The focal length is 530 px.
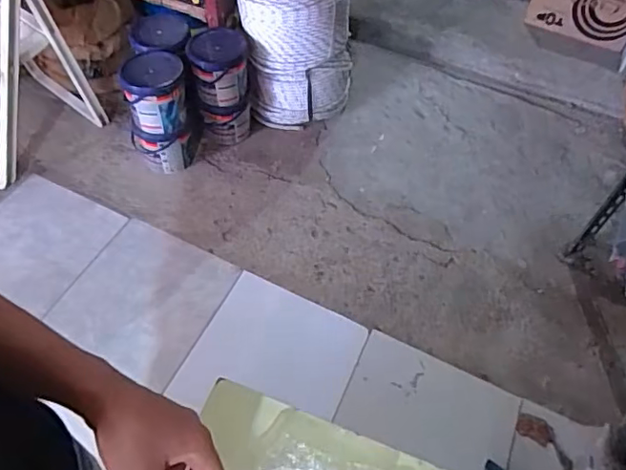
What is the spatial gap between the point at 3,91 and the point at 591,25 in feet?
7.076

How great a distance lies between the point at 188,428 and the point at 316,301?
106.1cm

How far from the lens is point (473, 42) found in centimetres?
207.2

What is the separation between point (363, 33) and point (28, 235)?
145.9cm

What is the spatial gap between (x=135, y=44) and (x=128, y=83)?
0.780ft

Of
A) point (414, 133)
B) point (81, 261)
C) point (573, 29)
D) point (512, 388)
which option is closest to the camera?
point (512, 388)

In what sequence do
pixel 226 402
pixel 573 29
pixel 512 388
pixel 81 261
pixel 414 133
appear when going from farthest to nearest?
pixel 573 29, pixel 414 133, pixel 81 261, pixel 512 388, pixel 226 402

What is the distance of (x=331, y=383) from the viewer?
1.418 m

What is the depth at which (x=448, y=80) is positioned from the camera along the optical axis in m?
2.038

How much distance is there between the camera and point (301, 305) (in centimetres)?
151.6

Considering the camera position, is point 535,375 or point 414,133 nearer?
point 535,375

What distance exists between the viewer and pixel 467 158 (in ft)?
6.100

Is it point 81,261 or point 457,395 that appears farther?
point 81,261

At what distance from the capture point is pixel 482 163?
72.52 inches

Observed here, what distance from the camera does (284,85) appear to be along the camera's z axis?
1.734m

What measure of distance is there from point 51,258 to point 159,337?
424 millimetres

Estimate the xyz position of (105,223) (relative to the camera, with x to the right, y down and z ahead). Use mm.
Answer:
(-638, -42, 1641)

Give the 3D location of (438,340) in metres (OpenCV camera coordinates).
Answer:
(0.334, 0.273, 1.476)

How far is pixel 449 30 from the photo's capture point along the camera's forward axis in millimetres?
2123

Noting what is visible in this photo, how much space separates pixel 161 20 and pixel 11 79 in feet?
1.683

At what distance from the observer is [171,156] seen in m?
1.695

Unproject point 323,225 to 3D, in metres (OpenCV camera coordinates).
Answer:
(0.034, -0.034, 1.667)
